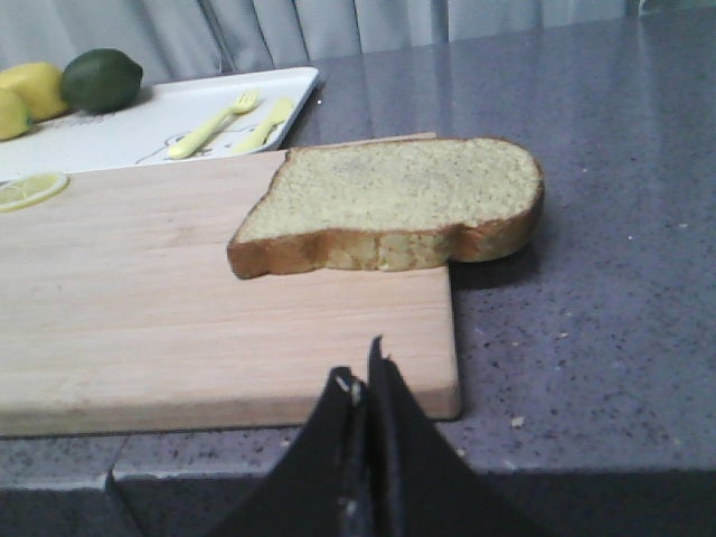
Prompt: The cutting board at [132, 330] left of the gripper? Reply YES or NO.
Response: YES

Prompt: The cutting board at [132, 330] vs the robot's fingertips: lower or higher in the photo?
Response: In the photo, the cutting board at [132, 330] appears higher than the robot's fingertips.

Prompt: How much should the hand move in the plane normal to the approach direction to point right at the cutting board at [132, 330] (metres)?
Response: Move the gripper 0.098 m to the left and 0.041 m down.

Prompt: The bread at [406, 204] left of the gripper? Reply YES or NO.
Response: NO

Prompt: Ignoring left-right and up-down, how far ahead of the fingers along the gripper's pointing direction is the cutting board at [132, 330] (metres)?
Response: The cutting board at [132, 330]: 0.110 m.

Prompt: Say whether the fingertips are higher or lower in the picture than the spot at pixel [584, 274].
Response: The fingertips are lower in the picture.

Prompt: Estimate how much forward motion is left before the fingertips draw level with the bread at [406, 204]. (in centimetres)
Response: Roughly 15.3 cm ahead of the tips.

